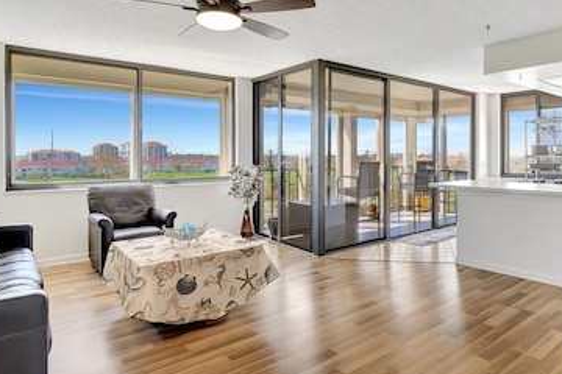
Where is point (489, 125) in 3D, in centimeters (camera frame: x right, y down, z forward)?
(417, -124, 736)

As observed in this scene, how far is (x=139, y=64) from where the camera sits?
543 centimetres

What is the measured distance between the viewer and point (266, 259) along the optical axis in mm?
3292

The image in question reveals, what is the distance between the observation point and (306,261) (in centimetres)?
487

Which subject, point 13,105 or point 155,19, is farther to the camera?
point 13,105

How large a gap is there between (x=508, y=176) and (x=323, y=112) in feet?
14.9

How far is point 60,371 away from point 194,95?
13.8 ft

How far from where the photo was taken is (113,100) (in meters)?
5.43

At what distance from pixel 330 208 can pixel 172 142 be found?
8.00 feet

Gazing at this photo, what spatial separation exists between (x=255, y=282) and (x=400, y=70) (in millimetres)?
3849

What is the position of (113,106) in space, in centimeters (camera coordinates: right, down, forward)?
(-215, -108, 544)

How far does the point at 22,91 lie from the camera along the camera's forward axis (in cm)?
498

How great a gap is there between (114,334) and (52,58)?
3.58 meters

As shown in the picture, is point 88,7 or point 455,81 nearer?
point 88,7

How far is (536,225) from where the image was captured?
378cm

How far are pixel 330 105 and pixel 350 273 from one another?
87.2 inches

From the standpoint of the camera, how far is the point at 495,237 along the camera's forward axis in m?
4.16

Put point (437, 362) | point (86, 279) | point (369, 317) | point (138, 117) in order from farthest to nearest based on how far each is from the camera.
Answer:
point (138, 117) → point (86, 279) → point (369, 317) → point (437, 362)

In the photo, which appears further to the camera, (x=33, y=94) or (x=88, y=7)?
(x=33, y=94)

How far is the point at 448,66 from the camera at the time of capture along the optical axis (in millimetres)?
5110

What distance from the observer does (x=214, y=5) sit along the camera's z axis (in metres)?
2.50

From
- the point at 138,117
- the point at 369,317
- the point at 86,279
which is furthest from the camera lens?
the point at 138,117

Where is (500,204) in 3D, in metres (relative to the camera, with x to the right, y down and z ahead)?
(2.40, 0.19, 4.08)
